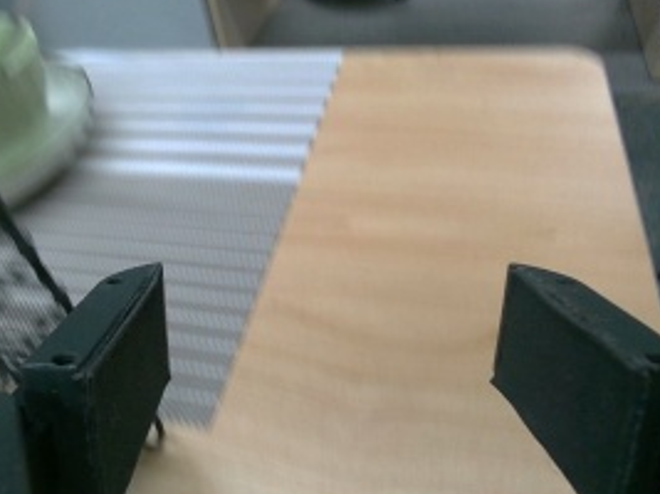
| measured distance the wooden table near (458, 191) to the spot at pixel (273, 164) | 4.2 inches |
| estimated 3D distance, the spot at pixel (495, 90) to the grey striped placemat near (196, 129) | 7.6 inches |
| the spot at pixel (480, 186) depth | 11.3 inches |
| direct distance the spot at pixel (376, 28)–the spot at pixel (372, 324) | 64.8 inches |
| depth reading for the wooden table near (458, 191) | 11.3 inches |
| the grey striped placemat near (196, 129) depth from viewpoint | 13.8 inches |
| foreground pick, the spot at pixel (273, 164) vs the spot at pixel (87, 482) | The spot at pixel (87, 482) |
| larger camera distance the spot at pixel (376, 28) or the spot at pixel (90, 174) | The spot at pixel (376, 28) |
